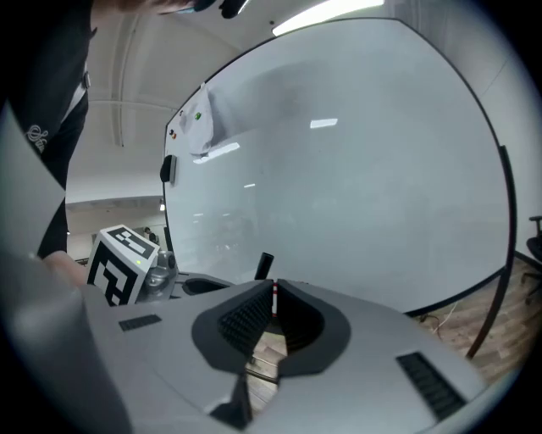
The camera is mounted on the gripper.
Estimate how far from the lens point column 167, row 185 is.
0.480 m

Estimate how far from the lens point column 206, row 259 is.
0.381 m

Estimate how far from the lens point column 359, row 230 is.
0.201 m

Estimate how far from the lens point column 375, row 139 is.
0.174 m

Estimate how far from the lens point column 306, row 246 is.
0.244 m

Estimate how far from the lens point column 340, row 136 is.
0.201 m

